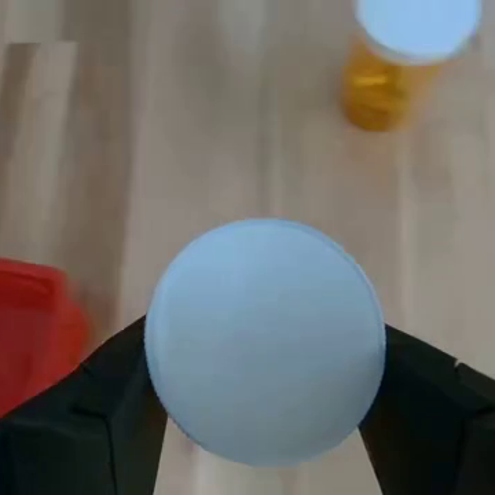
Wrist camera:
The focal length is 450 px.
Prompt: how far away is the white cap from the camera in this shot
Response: 8 centimeters

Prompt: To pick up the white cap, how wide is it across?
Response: 4 centimeters

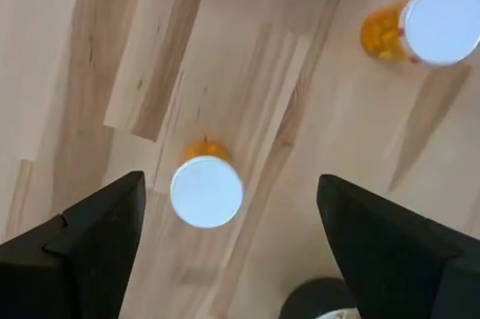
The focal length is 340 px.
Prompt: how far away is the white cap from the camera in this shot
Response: 21 centimeters

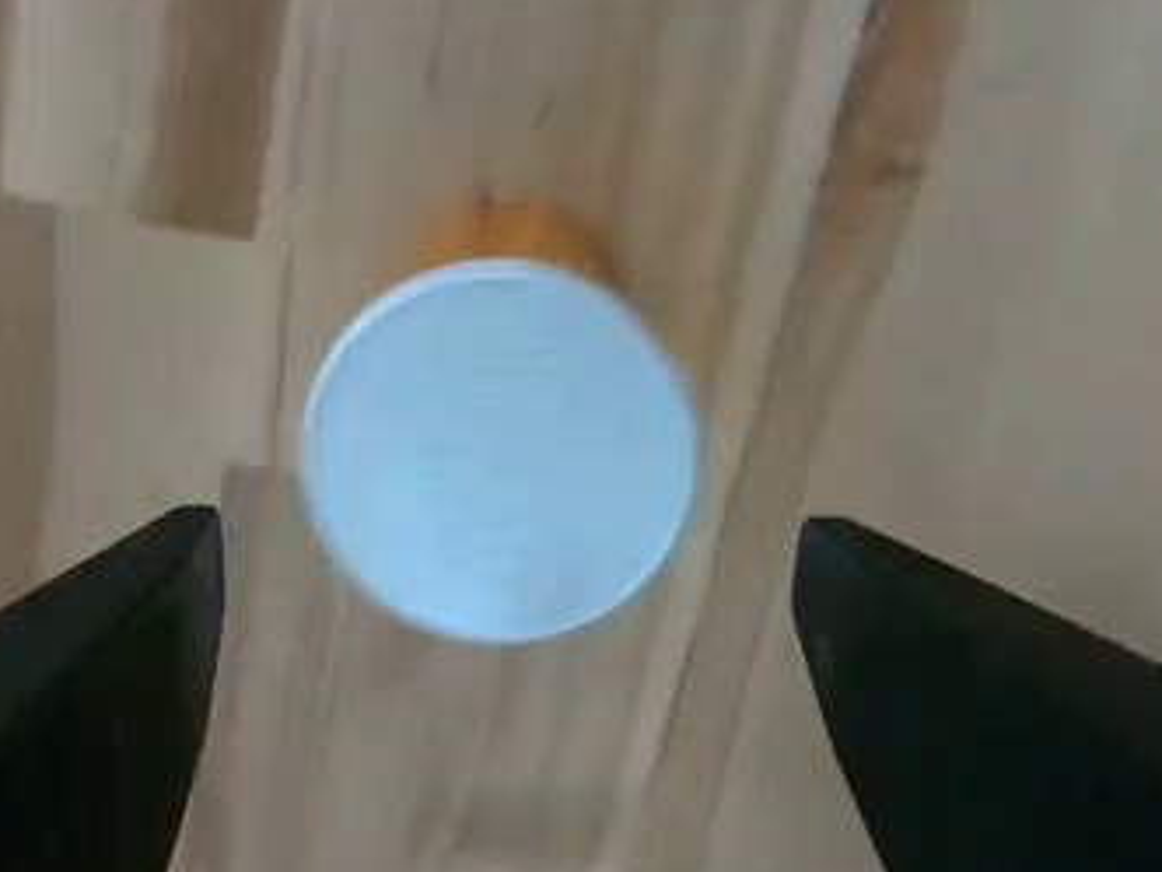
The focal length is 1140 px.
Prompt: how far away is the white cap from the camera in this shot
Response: 13 centimeters

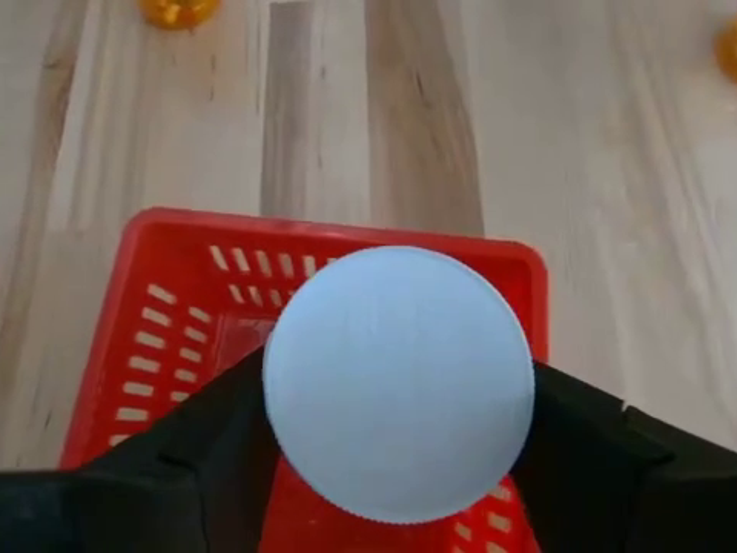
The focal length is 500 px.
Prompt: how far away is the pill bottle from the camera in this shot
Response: 8 centimeters

